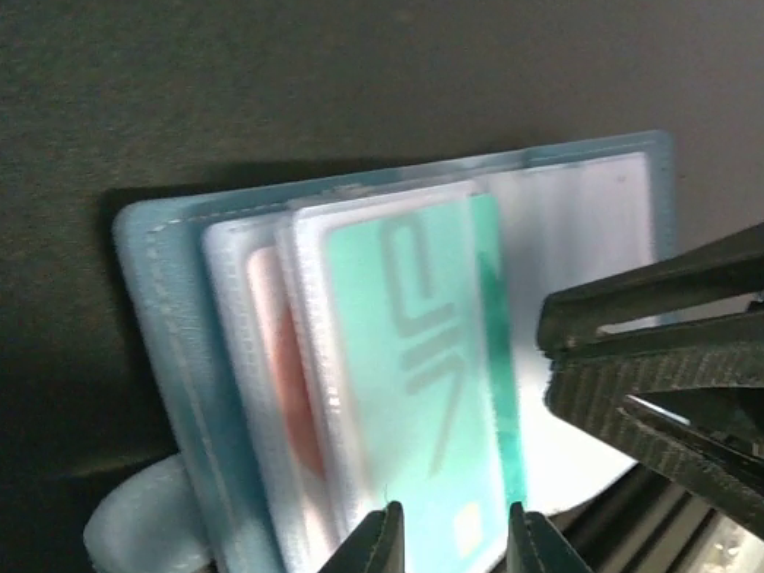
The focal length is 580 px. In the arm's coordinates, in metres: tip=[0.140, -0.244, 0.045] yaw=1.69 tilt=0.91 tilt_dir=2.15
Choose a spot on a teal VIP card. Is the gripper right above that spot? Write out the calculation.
Teal VIP card: pixel (424, 392)
Spot straight below the gripper: (370, 507)
Error right in the picture ≈ 0.015 m
Error up in the picture ≈ 0.020 m
Picture right, in the arm's axes = (cos(yaw), sin(yaw)) = (cos(1.69), sin(1.69)) = (-0.119, 0.993)
Picture up, in the arm's axes = (-sin(yaw), cos(yaw)) = (-0.993, -0.119)
Move = error right × picture right + error up × picture up = 0.015 × (-0.119, 0.993) + 0.020 × (-0.993, -0.119) = (-0.022, 0.013) m
Goal = tip + move = (0.140, -0.244) + (-0.022, 0.013) = (0.118, -0.231) m
Length of the move = √((-0.022)² + 0.013²) = 0.026 m
Lined up (within 0.02 m)? 0.026 ≥ 0.02, so no
